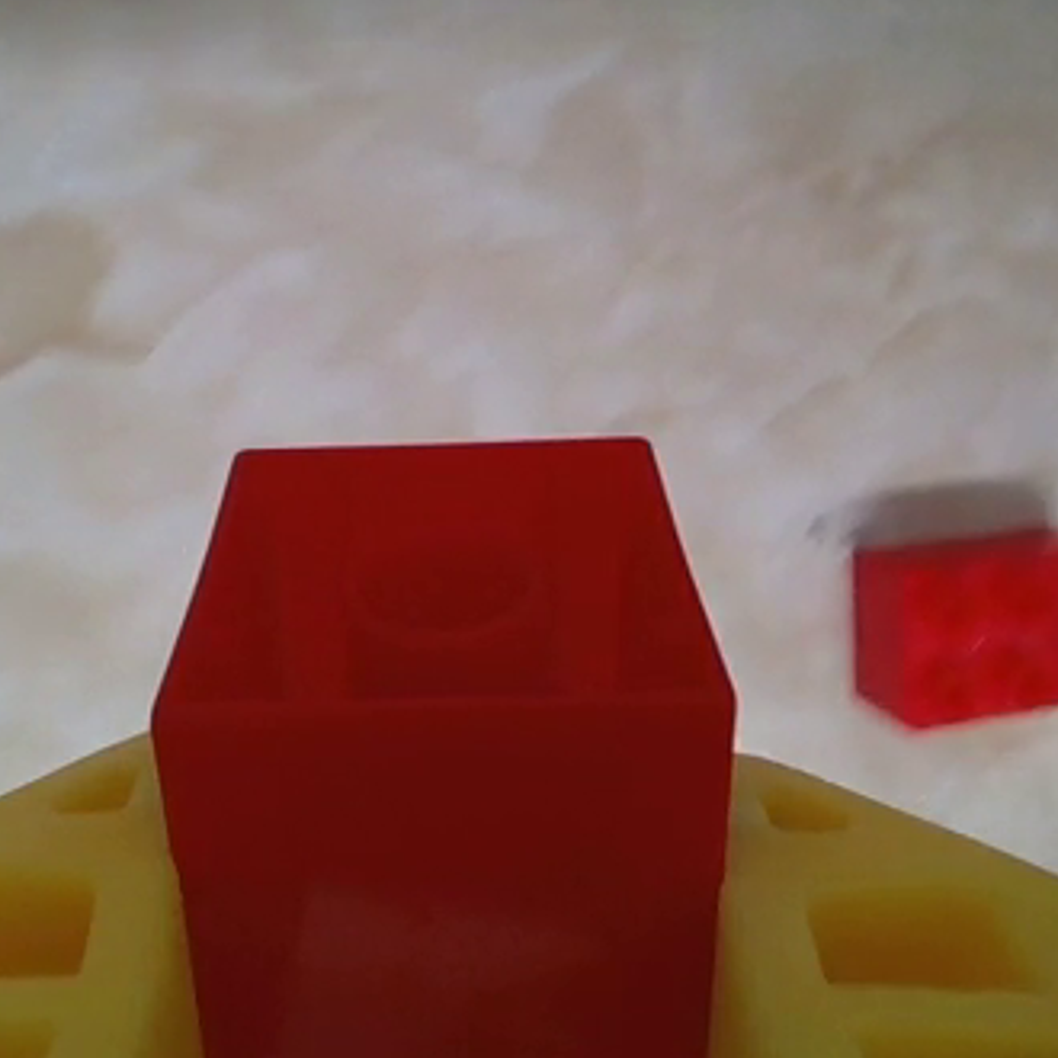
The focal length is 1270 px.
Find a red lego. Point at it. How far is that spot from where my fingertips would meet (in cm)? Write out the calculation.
Where the fingertips would meet: pixel (457, 817), depth: about 9.4 cm
Red lego: pixel (463, 610), depth: about 8.5 cm
Ahead = object depth - fingertip depth = 8.5 - 9.4 = -0.9 cm
Right of the fingertips: about 0.0 cm
Down from the fingertips: about -1.7 cm
Distance = sqrt(ahead^2 + right^2 + down^2) = sqrt((-0.9)^2 + 0.0^2 + (-1.7)^2) = 1.9 cm
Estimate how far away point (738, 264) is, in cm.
24.1
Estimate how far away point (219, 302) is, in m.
0.220
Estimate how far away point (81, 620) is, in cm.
22.1
